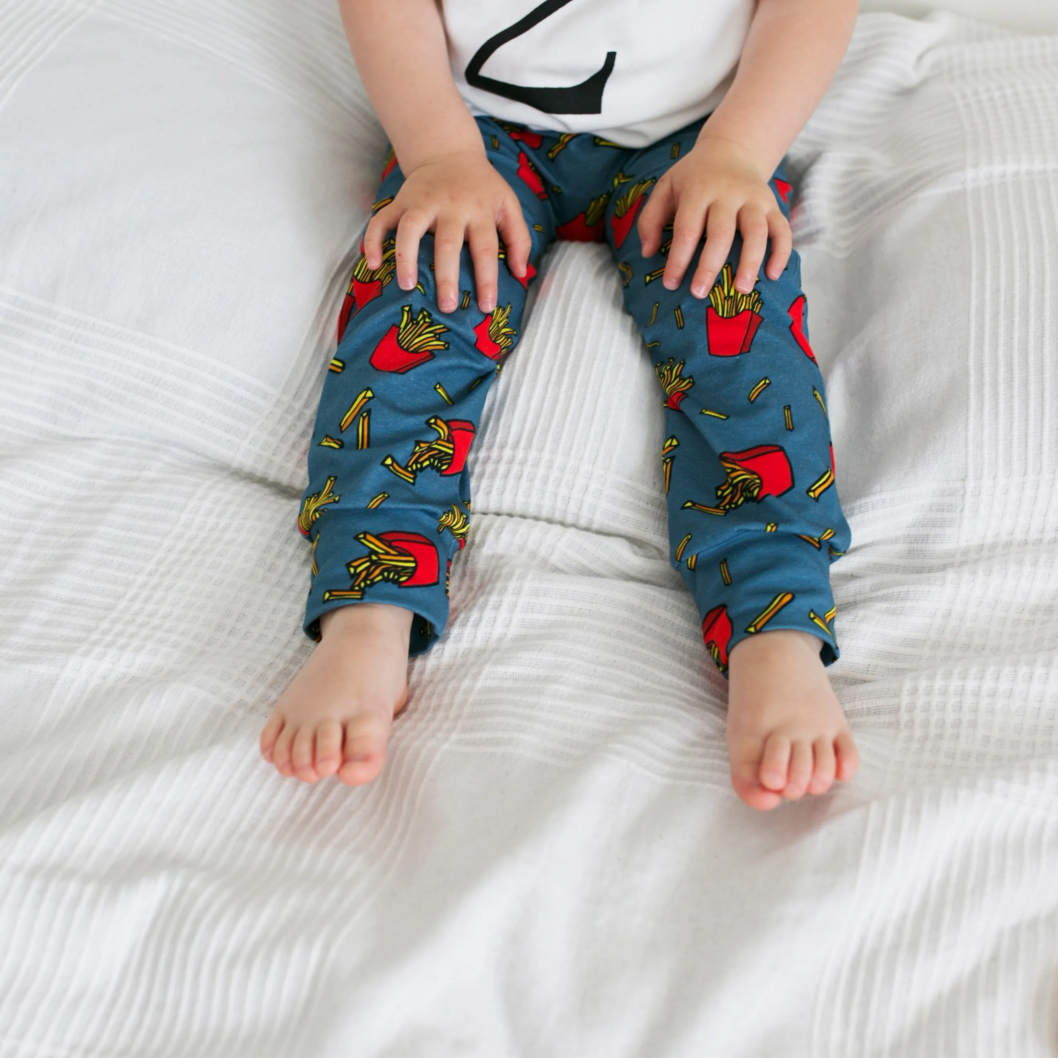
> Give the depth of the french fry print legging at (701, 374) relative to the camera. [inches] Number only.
30.5
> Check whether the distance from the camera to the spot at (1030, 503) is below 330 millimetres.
no
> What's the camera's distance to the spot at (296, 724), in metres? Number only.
0.673
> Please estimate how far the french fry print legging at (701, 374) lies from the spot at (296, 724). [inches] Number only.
10.6
